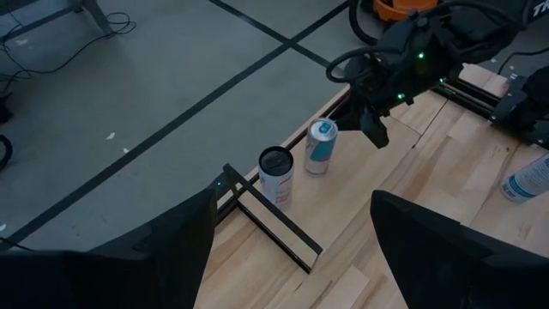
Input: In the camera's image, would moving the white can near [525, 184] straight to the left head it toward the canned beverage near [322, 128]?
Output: yes
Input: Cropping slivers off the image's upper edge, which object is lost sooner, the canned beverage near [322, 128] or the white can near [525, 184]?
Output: the canned beverage
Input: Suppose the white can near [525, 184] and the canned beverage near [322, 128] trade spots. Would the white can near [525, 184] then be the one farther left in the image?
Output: yes
